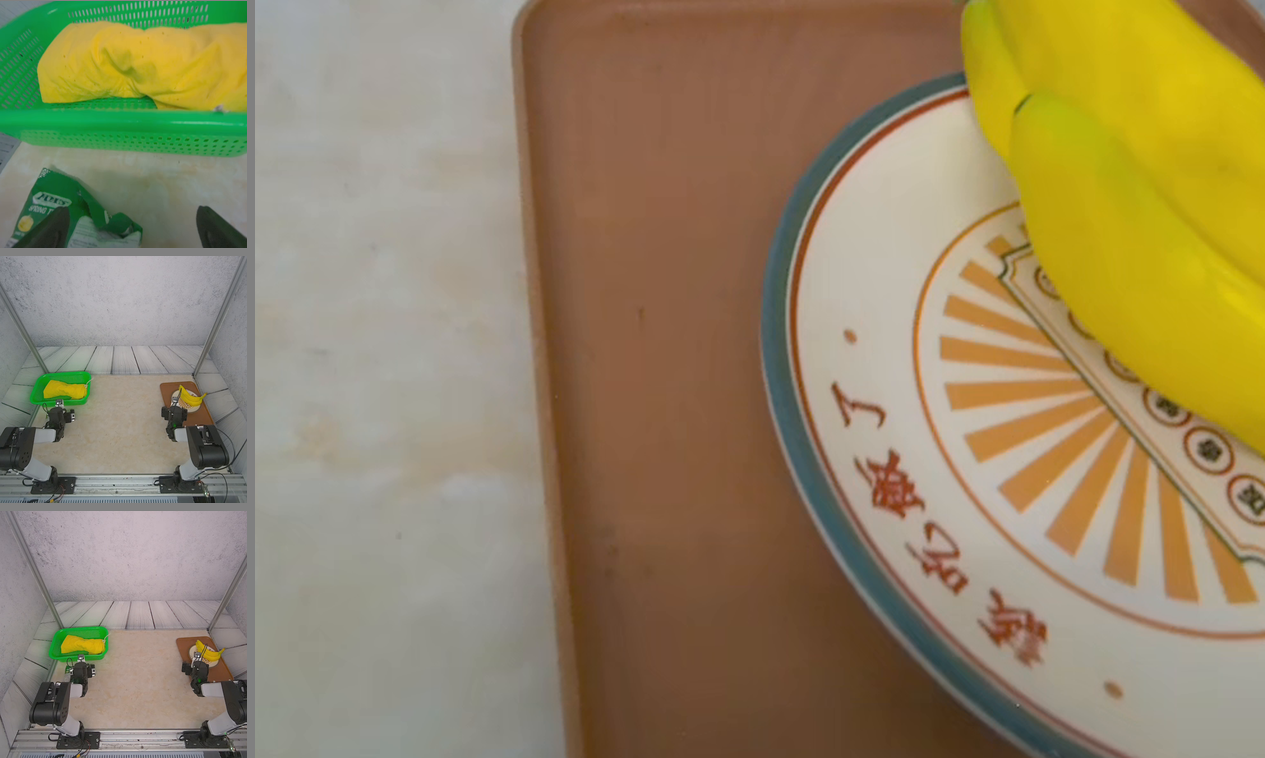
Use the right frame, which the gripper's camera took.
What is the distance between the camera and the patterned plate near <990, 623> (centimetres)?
roughly 15.3 cm
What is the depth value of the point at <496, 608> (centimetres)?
roughly 17.2 cm
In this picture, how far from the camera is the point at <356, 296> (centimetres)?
roughly 20.9 cm
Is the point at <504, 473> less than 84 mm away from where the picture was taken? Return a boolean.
false
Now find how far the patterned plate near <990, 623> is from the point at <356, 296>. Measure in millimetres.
roughly 155 mm
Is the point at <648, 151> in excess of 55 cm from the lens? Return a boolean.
false
